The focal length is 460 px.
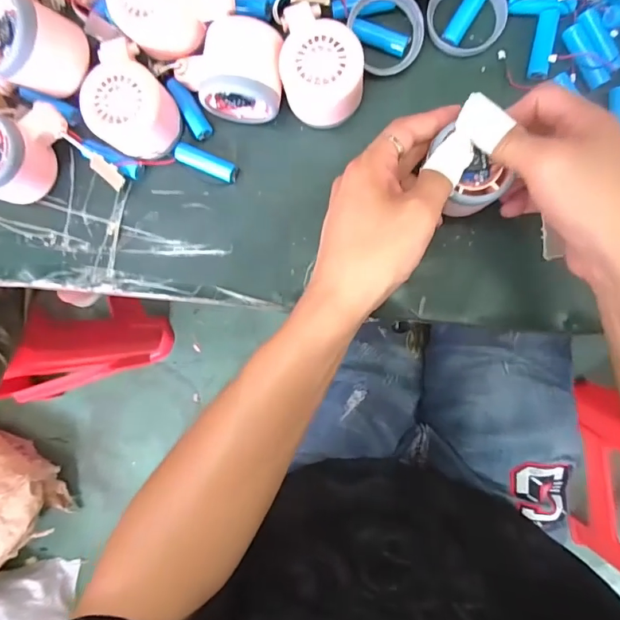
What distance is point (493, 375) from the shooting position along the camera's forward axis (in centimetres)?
45.0

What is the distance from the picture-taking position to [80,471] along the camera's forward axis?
3.869ft

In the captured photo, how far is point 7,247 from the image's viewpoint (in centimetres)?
38.0

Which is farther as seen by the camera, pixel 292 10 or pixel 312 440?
pixel 312 440

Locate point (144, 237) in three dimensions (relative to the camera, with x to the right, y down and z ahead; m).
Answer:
(-0.134, -0.059, 0.369)

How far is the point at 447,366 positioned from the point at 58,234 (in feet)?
1.27

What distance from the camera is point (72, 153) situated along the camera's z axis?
0.37m

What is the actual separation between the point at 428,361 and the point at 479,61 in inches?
12.17

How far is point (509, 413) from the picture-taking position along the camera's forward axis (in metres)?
0.44

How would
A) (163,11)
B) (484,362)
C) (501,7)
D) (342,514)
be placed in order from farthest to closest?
(484,362)
(342,514)
(501,7)
(163,11)

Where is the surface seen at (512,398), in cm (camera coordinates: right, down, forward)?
(19.3, 8.4, 43.8)

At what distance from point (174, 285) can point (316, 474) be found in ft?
0.73

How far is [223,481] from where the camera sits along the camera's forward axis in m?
0.29

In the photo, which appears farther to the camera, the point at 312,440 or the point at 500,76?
the point at 312,440

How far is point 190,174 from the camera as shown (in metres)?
0.36

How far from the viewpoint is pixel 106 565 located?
0.28 m

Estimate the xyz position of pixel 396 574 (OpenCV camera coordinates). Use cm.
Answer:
(6.5, 19.6, 34.9)

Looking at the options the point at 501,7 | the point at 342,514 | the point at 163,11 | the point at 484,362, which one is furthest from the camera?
the point at 484,362

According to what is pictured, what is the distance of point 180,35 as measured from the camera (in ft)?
1.06

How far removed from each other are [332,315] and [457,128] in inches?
5.83

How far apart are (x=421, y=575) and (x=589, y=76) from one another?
0.39 m

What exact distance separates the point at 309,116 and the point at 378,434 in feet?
1.03

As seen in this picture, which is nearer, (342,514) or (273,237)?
(273,237)
